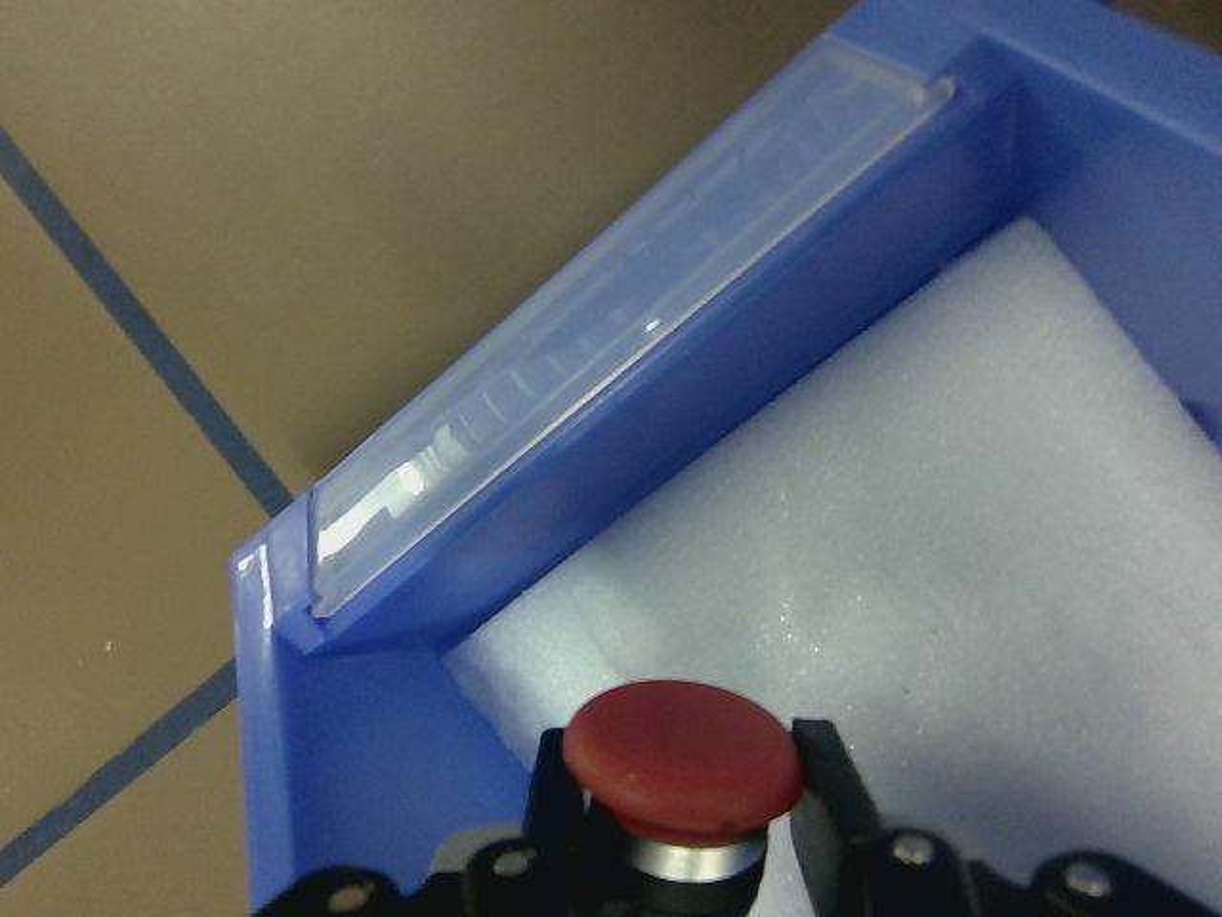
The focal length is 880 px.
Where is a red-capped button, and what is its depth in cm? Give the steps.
Location: (690, 763)
Opposite edges: (566, 763), (799, 763)
Size in pixels = 799 - 566 = 233 px
True size ~ 3.8 cm
Distance = focal length * true size / size in pixels = 880 * 3.8 / 233 = 14.4 cm
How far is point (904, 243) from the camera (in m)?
0.188
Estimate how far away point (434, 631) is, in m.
0.224
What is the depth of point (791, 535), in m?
0.220
